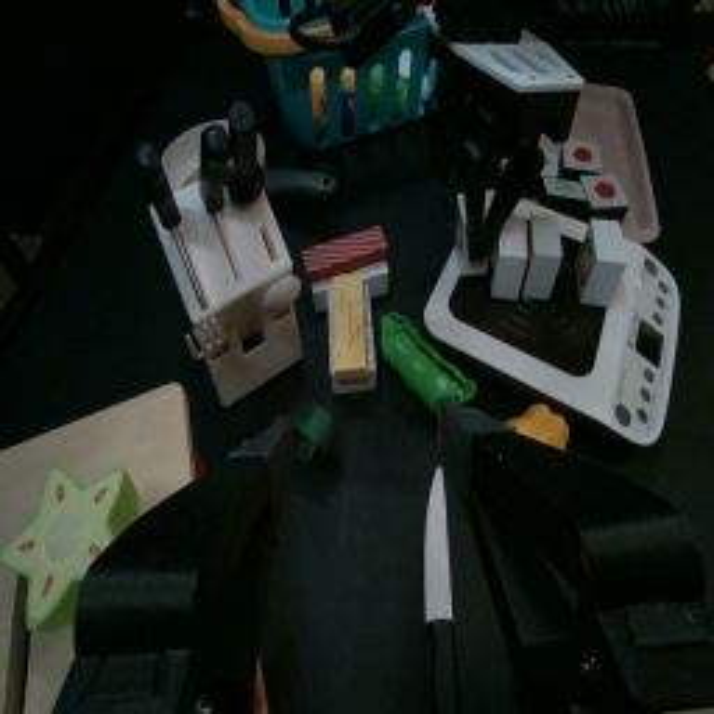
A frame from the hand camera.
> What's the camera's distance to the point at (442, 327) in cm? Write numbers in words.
Thirty-one centimetres.
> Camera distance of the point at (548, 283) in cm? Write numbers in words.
Thirty centimetres.
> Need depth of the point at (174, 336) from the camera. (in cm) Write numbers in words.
Thirty-four centimetres.
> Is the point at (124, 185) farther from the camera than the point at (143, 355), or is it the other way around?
The point at (124, 185).
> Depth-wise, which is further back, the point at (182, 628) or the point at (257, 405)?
The point at (257, 405).
